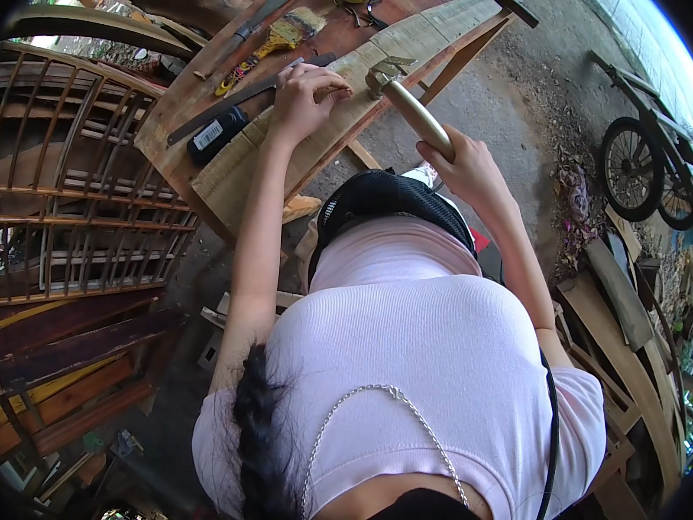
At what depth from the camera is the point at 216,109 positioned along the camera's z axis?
1.094 feet

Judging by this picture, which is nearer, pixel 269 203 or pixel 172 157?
pixel 269 203

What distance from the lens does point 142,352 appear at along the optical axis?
4.616 feet

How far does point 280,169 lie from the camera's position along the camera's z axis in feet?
1.011

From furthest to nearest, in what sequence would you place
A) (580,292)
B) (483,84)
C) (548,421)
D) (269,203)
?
(580,292) → (483,84) → (269,203) → (548,421)

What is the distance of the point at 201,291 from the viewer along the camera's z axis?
53.13 inches

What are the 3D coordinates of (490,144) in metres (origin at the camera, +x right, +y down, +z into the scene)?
(0.748, -0.602, 1.137)

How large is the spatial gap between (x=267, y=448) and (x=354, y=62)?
43.7 cm

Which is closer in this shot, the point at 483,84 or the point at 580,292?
the point at 483,84

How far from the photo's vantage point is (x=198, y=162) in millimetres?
336

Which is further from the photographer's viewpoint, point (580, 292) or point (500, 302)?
point (580, 292)

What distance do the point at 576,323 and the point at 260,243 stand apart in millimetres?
1741

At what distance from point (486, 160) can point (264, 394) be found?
1.019 ft

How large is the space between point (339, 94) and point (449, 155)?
160mm

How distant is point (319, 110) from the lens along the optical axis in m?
0.288

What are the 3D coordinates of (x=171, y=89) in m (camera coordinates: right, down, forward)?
(-0.307, -0.305, 0.318)

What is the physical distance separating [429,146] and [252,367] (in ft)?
0.971

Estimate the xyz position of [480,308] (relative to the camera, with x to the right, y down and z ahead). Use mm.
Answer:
(97, 34, 171)

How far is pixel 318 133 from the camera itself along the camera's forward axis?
12.93 inches

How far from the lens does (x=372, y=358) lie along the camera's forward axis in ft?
0.564

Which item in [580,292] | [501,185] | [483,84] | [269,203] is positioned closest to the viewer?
[501,185]

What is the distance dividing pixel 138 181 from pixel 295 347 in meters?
1.075

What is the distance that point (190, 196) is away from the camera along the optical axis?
367 mm
